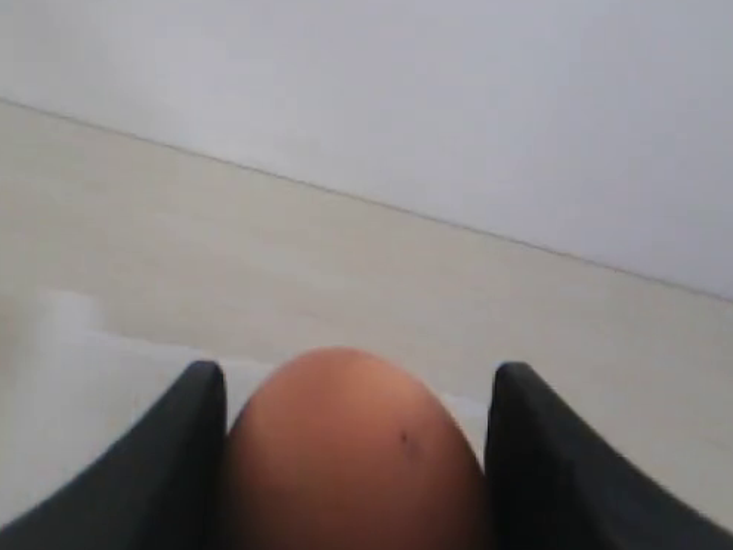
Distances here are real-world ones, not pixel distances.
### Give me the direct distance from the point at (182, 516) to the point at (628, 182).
390 millimetres

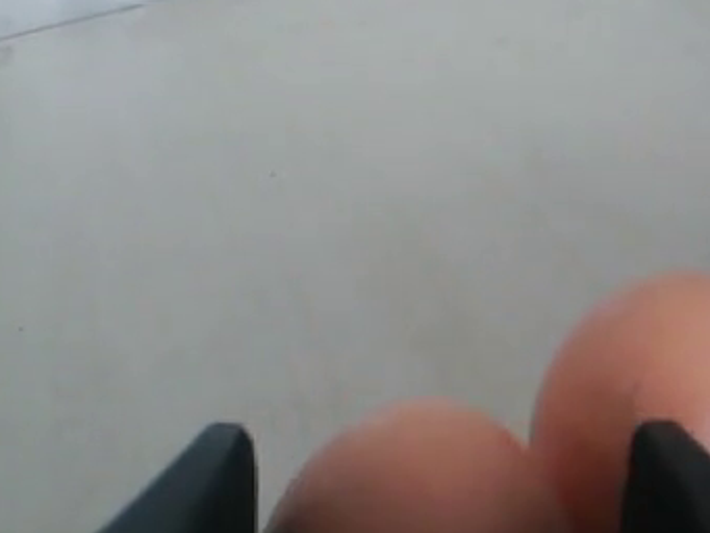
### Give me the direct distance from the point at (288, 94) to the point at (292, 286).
155 millimetres

